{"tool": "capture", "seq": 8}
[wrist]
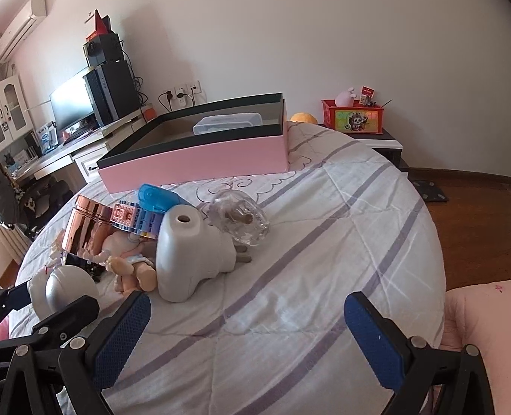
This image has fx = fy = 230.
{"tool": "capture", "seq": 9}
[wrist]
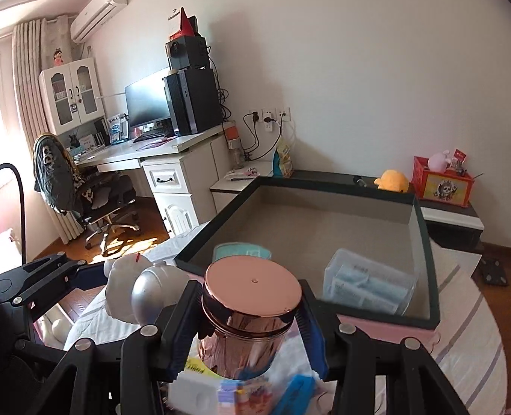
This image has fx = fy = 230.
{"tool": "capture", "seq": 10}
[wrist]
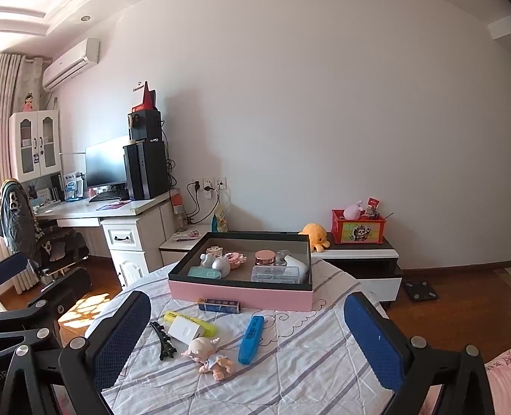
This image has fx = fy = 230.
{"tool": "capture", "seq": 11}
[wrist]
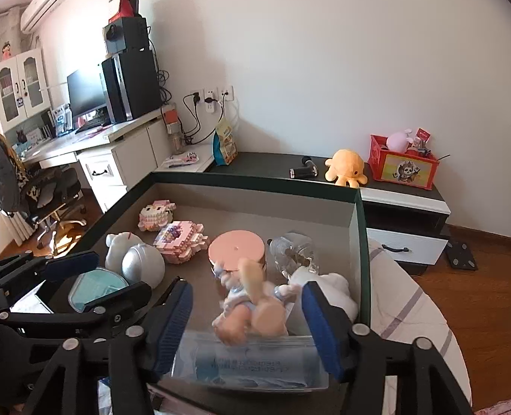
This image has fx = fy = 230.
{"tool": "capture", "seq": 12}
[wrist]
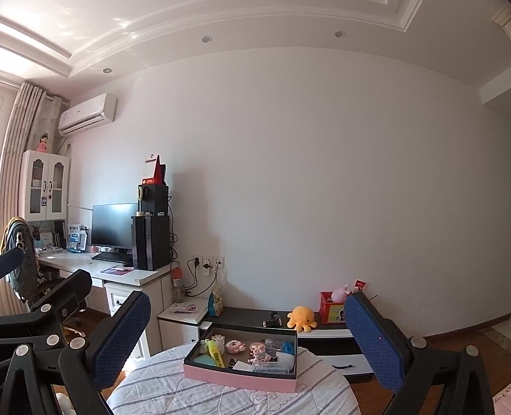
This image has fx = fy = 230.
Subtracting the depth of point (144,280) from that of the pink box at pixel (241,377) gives -31.4 inches.
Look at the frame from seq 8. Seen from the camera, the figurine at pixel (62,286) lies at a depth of 4.3 inches.
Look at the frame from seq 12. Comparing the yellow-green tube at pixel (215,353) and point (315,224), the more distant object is point (315,224).
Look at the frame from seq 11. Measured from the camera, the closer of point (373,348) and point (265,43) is point (373,348).
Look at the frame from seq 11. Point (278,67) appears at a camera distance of 39.7 inches.
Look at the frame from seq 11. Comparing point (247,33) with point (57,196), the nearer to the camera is point (247,33).
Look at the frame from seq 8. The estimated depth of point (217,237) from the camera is 6.0 inches.
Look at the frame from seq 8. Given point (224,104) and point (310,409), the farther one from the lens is point (224,104).
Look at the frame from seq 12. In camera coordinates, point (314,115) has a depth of 65.8 inches.
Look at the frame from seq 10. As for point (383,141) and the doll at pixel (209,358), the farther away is point (383,141).
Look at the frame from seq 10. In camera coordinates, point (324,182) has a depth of 59.8 inches.
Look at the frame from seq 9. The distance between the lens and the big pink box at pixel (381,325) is 6.1 inches.
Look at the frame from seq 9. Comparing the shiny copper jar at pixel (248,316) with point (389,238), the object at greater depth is point (389,238).
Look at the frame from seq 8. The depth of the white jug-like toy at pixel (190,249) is 5.4 inches.
